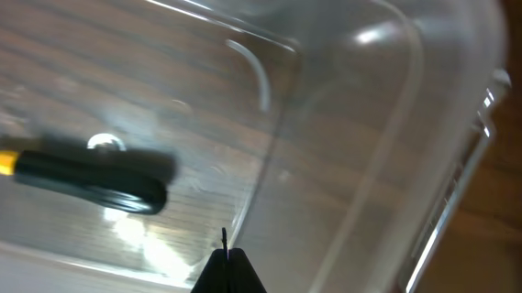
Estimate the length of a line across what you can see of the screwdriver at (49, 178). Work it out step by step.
Actual span ~ 1.8 cm
Edges: (46, 190), (55, 157)
Span in the image = sqrt((55 - 46)**2 + (190 - 157)**2) = 34 px
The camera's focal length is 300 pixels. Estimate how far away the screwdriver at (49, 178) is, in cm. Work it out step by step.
Distance from the camera = focal length * actual span / span in the image = 300 * 1.8 / 34 = 15.9 cm
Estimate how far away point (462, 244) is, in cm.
19.3
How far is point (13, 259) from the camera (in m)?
0.19
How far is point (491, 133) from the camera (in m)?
0.17
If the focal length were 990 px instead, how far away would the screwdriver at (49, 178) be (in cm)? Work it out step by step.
Distance from the camera = focal length * actual span / span in the image = 990 * 1.8 / 34 = 52.4 cm
